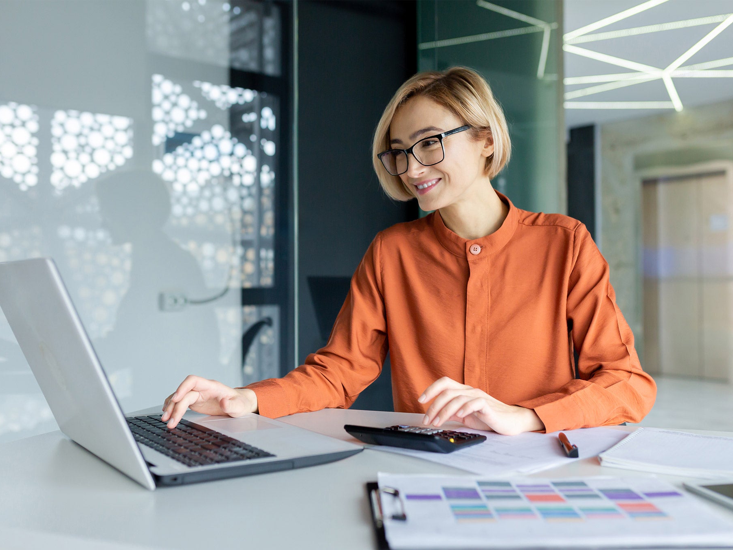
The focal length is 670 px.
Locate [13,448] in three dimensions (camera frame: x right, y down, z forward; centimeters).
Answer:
(-56, 27, 106)

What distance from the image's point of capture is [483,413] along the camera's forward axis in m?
1.08

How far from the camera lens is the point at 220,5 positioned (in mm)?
3214

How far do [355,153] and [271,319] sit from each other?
1045mm

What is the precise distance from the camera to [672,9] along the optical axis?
4744 mm

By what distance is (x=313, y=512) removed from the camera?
0.73 m

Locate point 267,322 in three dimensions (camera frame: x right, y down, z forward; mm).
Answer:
(-499, 240, 3379)

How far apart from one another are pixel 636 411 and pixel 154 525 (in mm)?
935

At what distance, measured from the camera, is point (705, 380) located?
7.80m

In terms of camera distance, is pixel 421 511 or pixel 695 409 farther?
pixel 695 409

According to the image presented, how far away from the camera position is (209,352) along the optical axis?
314 cm

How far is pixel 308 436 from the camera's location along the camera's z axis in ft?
3.45

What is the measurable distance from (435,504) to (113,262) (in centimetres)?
240

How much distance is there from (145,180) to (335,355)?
171 cm

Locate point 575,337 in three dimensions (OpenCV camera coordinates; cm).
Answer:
(46, 14, 149)

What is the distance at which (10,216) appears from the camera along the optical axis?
2.52 meters

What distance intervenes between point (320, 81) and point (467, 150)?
2.19 m

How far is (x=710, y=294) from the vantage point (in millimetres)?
7767

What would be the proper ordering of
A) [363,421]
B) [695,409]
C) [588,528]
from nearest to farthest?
[588,528] → [363,421] → [695,409]

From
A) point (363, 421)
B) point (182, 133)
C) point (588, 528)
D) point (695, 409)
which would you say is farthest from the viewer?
point (695, 409)

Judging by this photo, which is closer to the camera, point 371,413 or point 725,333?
point 371,413

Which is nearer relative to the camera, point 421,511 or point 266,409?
point 421,511

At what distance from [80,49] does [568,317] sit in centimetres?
228
